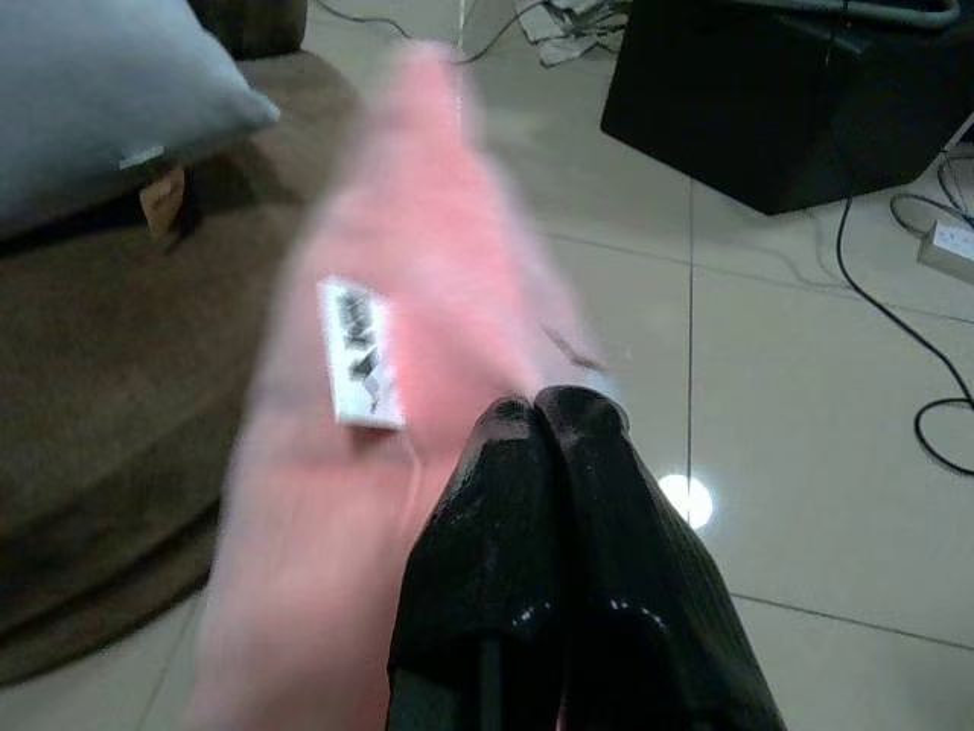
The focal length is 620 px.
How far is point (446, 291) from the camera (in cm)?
13.7
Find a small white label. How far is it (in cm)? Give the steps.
Position in the image: (356, 351)
Opposite edges: (327, 357), (393, 350)
Apparent size = √((393 − 327)² + (357 − 350)²) = 66 px
Physical size ≈ 1.4 cm
Depth = focal length × physical size ÷ apparent size = 620 × 1.4 ÷ 66 = 13.2 cm
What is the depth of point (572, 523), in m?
0.064
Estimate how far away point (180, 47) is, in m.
0.405
